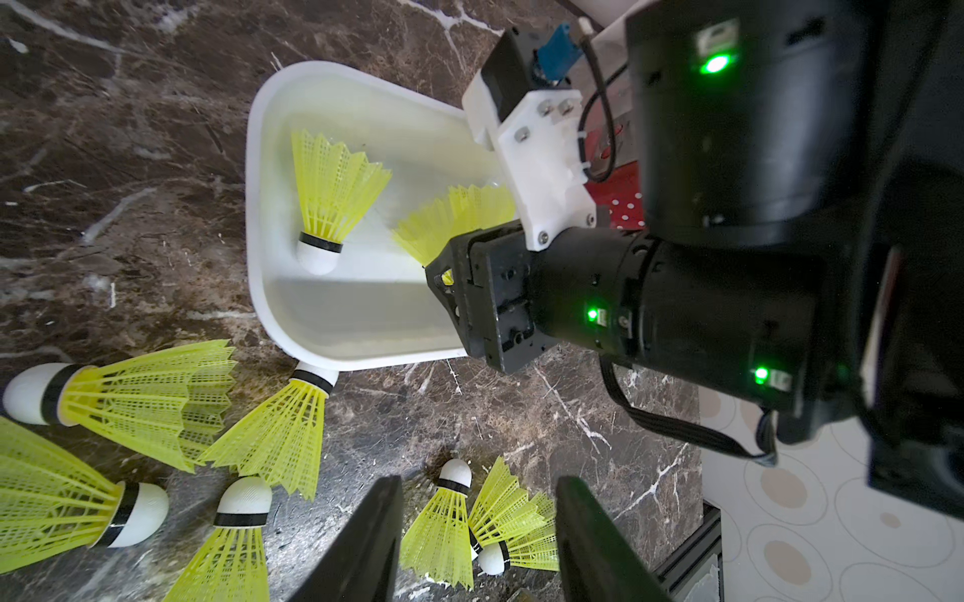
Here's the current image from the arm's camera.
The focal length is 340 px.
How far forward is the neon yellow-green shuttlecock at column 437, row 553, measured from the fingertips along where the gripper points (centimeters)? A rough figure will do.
7
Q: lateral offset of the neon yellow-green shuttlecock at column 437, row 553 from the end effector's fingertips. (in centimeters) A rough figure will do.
left 3
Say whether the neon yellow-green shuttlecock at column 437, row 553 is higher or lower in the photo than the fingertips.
lower
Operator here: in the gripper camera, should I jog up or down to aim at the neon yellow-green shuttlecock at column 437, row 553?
down
